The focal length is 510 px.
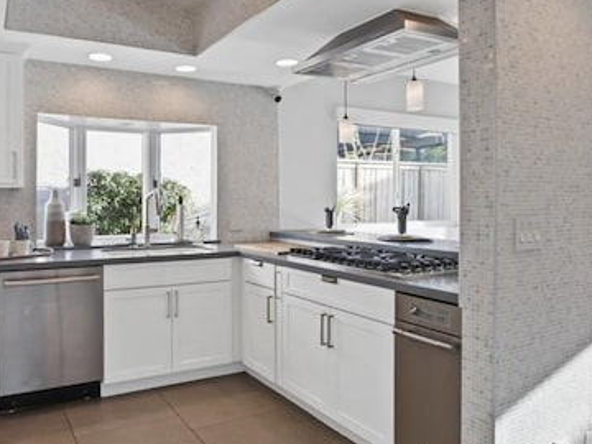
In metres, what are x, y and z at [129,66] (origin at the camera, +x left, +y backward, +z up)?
(1.22, -3.58, 1.13)

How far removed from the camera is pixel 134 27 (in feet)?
10.3

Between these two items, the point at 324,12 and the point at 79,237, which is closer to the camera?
the point at 324,12

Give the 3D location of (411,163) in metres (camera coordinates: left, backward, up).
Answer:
(-1.15, -5.41, 0.60)

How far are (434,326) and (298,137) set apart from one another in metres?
2.66

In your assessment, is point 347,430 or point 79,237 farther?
point 79,237

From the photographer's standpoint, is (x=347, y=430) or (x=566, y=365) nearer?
(x=566, y=365)

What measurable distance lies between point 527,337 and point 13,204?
10.2 ft

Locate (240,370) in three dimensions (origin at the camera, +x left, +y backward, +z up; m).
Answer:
(0.41, -3.74, -1.07)

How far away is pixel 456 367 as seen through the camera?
82.8 inches

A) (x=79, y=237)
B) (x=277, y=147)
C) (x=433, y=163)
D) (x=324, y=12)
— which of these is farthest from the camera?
(x=433, y=163)

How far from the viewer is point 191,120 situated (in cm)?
399

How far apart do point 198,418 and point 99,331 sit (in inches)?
32.1

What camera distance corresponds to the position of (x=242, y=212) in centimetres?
425

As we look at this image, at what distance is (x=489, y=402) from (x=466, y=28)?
4.48 ft

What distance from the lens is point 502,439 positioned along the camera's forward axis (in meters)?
1.98

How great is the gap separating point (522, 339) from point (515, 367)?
105 mm

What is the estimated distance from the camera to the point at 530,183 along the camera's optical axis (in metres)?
2.04

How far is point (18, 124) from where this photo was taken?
122 inches

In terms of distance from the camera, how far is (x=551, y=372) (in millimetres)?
2158

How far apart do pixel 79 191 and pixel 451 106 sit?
3.87 meters

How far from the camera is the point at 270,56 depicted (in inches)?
135

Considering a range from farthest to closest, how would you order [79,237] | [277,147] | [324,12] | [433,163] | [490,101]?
[433,163] > [277,147] > [79,237] > [324,12] > [490,101]
